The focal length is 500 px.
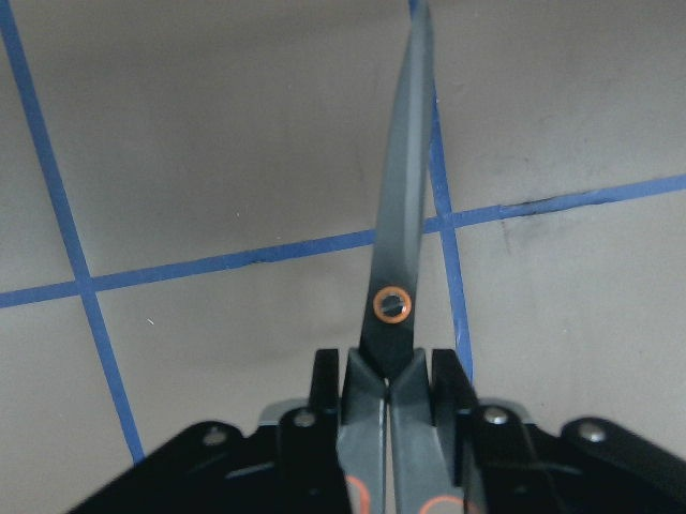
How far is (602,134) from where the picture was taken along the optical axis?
1.067 ft

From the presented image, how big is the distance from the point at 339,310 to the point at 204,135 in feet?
0.46

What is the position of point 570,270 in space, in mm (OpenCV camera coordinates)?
(151, 10, 336)

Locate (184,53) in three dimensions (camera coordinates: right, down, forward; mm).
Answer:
(-99, -123, 300)

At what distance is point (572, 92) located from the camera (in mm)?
320

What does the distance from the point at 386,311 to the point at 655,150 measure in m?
0.28

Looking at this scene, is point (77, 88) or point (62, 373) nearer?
point (77, 88)

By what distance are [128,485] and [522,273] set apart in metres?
0.29

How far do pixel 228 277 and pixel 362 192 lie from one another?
0.343 feet

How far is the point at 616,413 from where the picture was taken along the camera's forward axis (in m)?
0.35

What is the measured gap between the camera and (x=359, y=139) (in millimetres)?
315

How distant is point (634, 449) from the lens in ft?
0.32

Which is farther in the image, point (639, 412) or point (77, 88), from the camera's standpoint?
point (639, 412)

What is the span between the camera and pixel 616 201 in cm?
33.2

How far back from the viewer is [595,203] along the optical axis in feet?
1.09

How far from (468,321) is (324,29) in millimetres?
211

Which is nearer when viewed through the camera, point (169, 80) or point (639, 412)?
point (169, 80)

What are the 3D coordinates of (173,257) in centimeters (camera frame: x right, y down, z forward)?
(-11.2, 0.1, 31.9)

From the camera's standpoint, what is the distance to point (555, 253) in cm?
33.4

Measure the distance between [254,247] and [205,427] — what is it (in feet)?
0.74

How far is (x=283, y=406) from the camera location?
0.12 meters
